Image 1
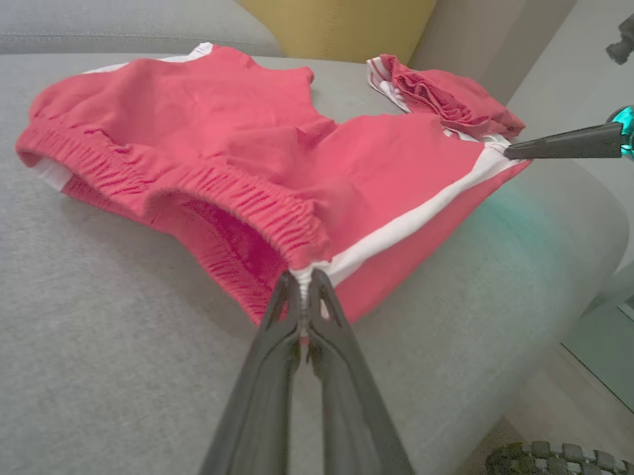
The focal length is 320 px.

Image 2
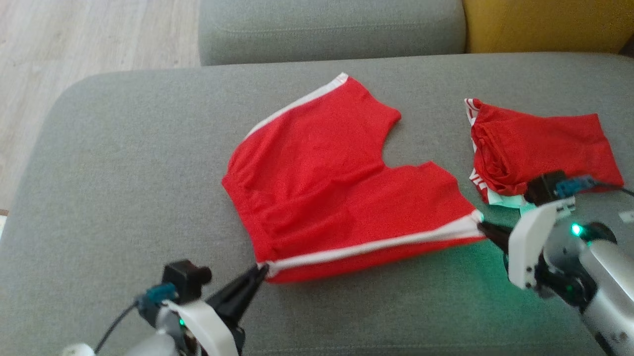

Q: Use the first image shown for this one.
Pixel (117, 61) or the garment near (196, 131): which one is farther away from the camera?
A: pixel (117, 61)
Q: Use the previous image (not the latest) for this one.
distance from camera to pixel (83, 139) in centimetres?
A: 15.2
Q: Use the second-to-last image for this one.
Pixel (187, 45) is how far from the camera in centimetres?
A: 53.8
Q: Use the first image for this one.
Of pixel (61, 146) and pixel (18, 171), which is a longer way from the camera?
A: pixel (18, 171)
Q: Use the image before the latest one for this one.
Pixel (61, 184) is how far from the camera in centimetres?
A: 17.4
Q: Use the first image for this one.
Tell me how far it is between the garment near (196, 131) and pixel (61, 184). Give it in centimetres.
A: 9.6
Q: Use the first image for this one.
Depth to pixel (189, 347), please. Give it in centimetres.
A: 15.2
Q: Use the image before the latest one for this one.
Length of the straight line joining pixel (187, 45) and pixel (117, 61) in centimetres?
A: 26.3
